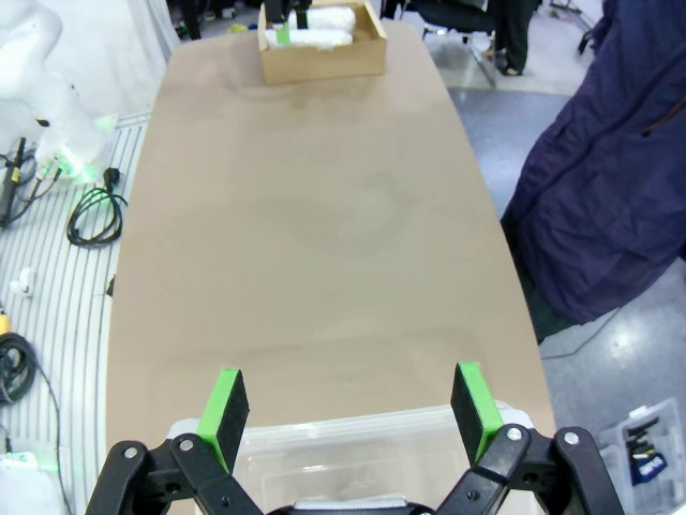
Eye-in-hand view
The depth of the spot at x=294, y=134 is sixty-five centimetres.
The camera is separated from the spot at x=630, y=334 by one hundred forty-four centimetres.
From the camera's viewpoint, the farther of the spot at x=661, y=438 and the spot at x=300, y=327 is the spot at x=661, y=438.
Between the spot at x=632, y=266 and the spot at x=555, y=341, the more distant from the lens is the spot at x=555, y=341.
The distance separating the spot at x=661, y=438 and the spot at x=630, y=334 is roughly fifty-two centimetres.
